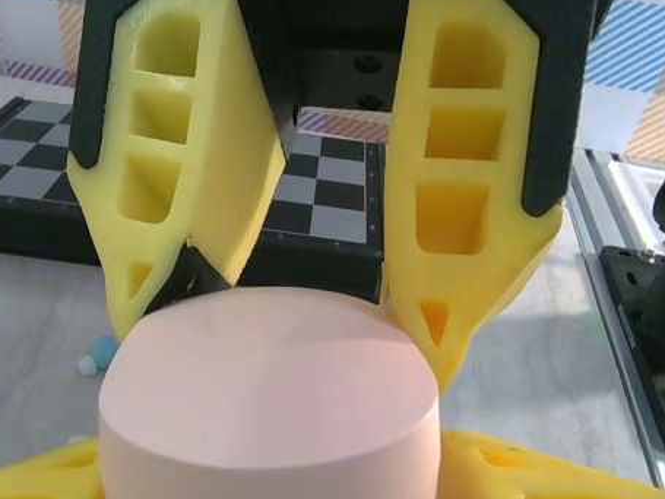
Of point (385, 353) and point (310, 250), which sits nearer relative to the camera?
point (385, 353)

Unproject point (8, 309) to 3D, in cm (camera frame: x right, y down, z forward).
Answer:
(-21.8, 4.0, 36.7)

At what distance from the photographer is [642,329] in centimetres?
42.4

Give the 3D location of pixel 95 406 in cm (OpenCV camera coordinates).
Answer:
(-13.6, 9.0, 31.8)

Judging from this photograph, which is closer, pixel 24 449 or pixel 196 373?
pixel 196 373

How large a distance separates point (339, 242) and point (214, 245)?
30.9 centimetres

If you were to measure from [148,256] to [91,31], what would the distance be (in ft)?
0.128

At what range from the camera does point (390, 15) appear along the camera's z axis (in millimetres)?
122

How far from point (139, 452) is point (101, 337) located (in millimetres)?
327

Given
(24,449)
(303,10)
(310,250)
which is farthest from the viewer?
(310,250)

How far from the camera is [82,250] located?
1.337 ft

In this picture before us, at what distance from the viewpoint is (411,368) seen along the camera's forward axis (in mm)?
77

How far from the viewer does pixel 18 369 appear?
0.330 metres

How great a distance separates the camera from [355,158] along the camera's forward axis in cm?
51.1

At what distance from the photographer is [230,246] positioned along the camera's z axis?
0.354 ft

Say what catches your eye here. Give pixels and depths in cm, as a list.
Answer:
- case [266,448]: 6.1 cm

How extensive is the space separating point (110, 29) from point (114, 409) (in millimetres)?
62

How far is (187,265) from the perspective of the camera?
93mm
